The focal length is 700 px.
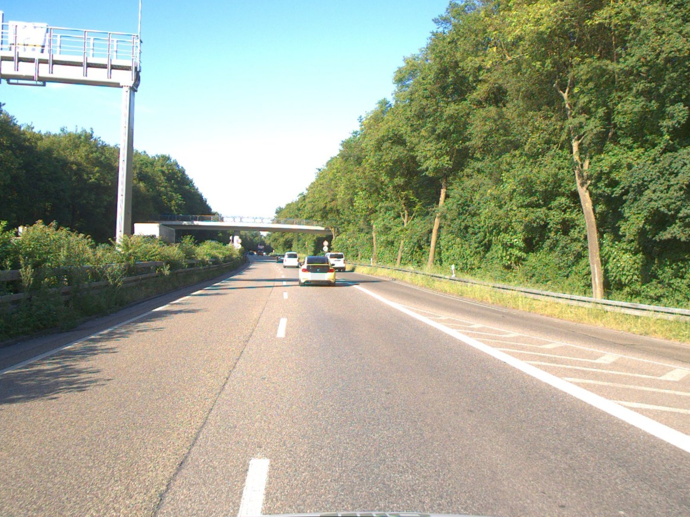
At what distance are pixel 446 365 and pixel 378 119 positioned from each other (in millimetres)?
37641

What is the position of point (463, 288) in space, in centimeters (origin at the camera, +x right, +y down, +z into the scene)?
(502, 123, 2963)

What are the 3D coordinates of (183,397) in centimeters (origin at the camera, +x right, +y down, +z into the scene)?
(-173, 142, 746)

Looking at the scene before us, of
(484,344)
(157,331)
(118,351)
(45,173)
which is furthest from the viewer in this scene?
(45,173)

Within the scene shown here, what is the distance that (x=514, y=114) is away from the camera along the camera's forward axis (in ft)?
103

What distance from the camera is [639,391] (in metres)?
8.14

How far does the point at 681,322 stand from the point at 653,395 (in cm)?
991

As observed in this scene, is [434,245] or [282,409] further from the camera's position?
[434,245]

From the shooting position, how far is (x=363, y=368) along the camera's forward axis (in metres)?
9.50

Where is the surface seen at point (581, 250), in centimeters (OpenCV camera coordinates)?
(932, -30, 2759)

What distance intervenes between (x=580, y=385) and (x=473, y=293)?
19992 mm

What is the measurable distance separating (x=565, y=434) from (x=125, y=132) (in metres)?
23.4

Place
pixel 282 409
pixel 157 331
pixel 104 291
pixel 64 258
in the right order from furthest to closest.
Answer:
pixel 104 291 > pixel 64 258 > pixel 157 331 > pixel 282 409

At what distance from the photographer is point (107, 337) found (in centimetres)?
1261

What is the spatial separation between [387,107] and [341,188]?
97.6 feet

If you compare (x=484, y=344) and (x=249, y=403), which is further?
(x=484, y=344)

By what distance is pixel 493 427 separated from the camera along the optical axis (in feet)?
20.6

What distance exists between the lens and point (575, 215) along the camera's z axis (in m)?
27.5

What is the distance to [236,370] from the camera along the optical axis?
9195 mm

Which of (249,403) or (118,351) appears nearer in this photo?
(249,403)

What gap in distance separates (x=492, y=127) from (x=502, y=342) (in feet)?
63.9

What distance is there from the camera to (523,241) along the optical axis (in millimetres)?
30688

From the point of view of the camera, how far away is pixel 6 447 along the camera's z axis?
18.1 ft
